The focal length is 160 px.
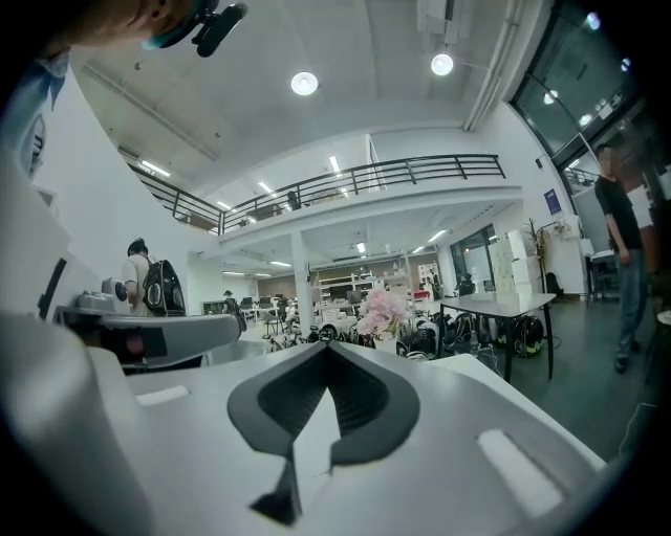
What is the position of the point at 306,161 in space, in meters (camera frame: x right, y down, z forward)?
(-0.901, -3.596, 4.931)

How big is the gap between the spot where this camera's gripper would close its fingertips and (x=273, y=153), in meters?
5.025

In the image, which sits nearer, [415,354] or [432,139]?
[415,354]

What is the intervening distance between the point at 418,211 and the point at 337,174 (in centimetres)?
196.1

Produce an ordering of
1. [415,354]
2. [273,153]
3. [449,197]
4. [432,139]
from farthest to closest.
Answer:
[273,153]
[432,139]
[449,197]
[415,354]

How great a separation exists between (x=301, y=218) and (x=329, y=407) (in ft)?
10.460

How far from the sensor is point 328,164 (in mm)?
5171

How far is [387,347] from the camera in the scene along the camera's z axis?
0.350 m

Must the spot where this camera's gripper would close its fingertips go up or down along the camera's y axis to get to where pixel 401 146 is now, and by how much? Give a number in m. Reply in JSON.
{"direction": "up", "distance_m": 2.967}

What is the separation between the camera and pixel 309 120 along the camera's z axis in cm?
316.8

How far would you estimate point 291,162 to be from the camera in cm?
490.5

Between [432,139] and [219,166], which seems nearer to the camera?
[432,139]

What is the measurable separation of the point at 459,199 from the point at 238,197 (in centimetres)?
778.1

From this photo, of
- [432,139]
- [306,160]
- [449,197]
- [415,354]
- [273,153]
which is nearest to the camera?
[415,354]

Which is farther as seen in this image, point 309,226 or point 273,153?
point 273,153

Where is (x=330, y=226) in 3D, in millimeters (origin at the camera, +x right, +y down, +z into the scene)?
(-37, -796, 3262)

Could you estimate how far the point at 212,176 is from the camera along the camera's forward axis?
4201 millimetres

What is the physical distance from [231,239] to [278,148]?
2757 mm

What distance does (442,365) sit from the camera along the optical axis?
450 mm

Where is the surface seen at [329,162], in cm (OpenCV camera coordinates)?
(-9.9, -361.9, 506.1)

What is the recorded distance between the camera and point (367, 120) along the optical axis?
3.058 m

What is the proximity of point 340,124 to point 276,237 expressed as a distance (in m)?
3.226

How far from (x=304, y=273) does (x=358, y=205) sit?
5.491ft

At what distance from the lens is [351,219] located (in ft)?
9.672

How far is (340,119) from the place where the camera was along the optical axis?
3108 mm

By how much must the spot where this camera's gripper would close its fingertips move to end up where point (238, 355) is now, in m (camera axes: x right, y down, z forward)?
(-1.833, 1.731, 2.483)

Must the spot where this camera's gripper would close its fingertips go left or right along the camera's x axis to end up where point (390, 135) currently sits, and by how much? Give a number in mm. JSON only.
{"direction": "right", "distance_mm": 1502}
